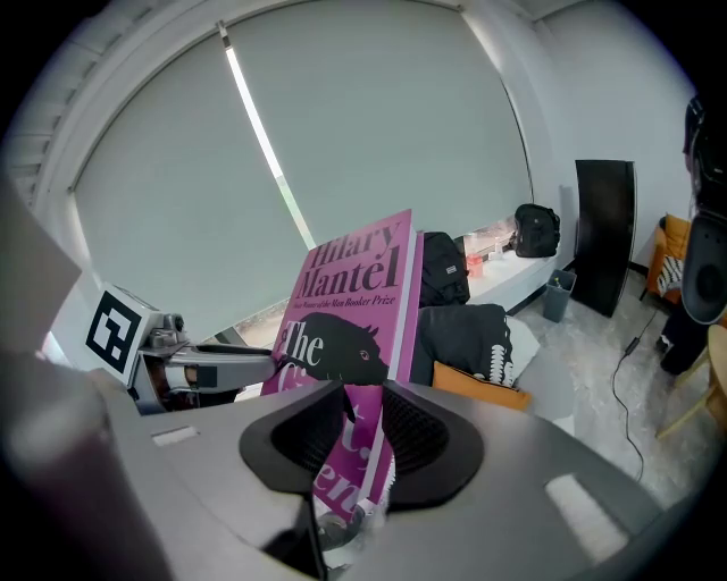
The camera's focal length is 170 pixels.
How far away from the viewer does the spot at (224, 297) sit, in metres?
0.823 metres
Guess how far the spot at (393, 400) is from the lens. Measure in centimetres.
8.7 centimetres
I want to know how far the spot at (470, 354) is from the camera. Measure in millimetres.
601 millimetres
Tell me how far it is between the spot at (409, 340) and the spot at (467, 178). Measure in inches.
46.8 inches
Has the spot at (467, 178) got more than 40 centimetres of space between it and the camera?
yep
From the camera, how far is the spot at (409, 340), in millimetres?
115 millimetres
